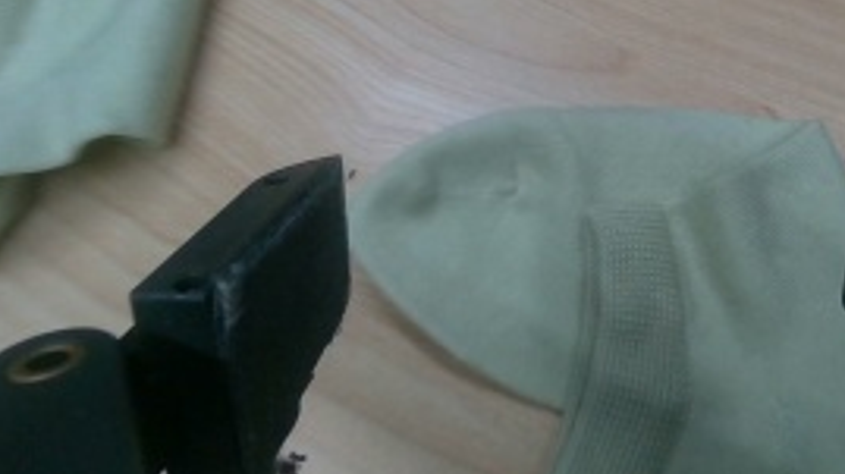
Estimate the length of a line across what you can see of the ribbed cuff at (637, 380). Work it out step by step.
True span ≈ 2.2 cm
Edge pixels: (576, 371), (685, 388)
Span in the image = sqrt((685 - 576)^2 + (388 - 371)^2) = 110 px
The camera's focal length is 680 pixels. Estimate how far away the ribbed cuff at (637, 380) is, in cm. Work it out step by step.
Distance from the camera = focal length * true span / span in the image = 680 * 2.2 / 110 = 13.6 cm
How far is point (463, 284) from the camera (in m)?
0.153
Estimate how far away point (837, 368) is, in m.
0.138
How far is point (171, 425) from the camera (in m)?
0.063
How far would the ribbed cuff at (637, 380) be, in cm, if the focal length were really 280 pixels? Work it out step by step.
Distance from the camera = focal length * true span / span in the image = 280 * 2.2 / 110 = 5.6 cm
